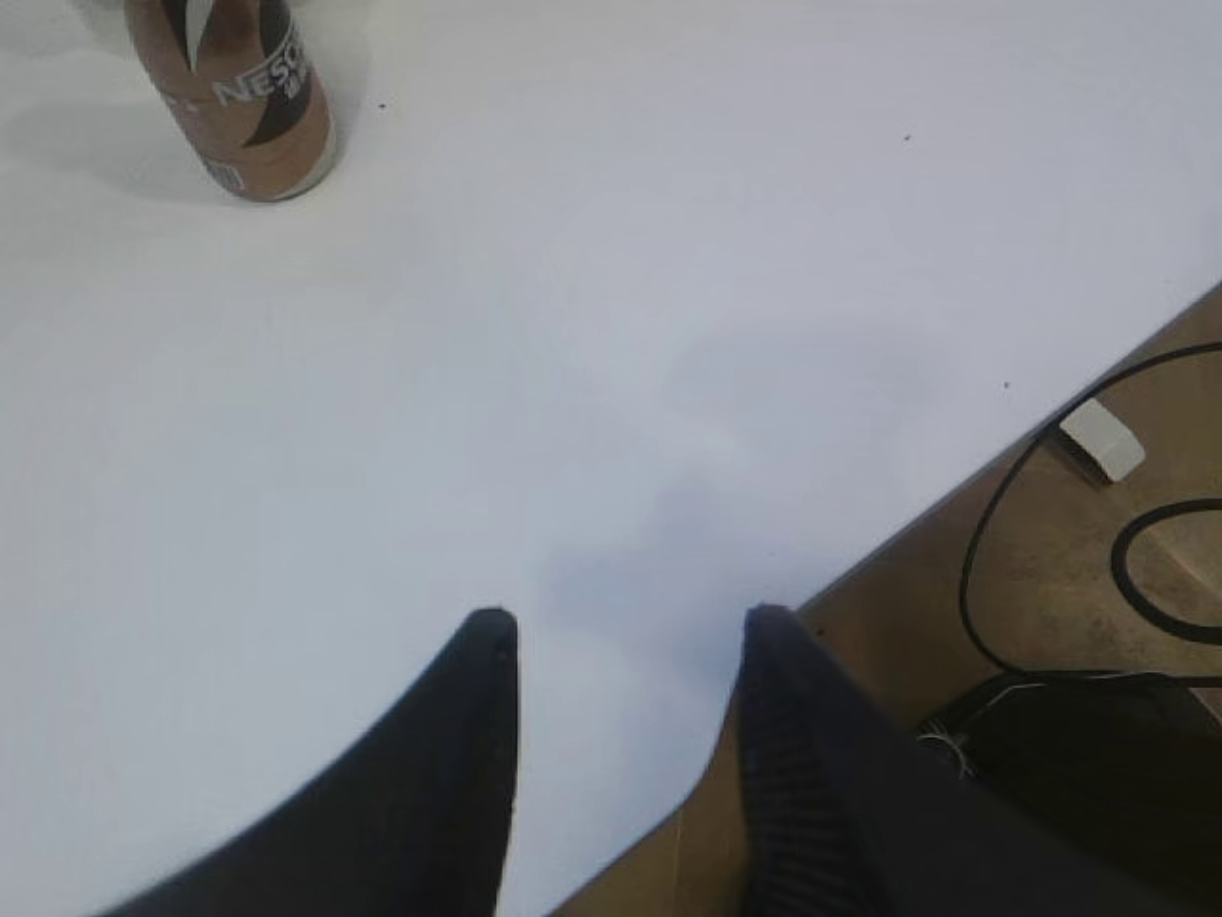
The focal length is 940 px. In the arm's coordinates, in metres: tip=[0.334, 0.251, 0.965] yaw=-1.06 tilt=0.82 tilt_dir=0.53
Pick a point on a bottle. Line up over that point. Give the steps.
Bottle: at (226, 62)
Spot straight below the gripper: (633, 804)
Offset right in the image: about -0.146 m
Offset up in the image: about 0.243 m
Image right, in the arm's axes = (cos(yaw), sin(yaw)) = (cos(-1.06), sin(-1.06)) = (0.489, -0.872)
Image up, in the arm's axes = (-sin(yaw), cos(yaw)) = (0.872, 0.489)
Move = offset right * image right + offset up * image up = -0.146 * (0.489, -0.872) + 0.243 * (0.872, 0.489) = (0.141, 0.246) m
Goal = tip + move = (0.334, 0.251) + (0.141, 0.246) = (0.475, 0.497) m
Distance to move = sqrt(0.141^2 + 0.246^2) = 0.284 m
Lined up before the move (within 0.02 m)? 0.284 >= 0.02, so no
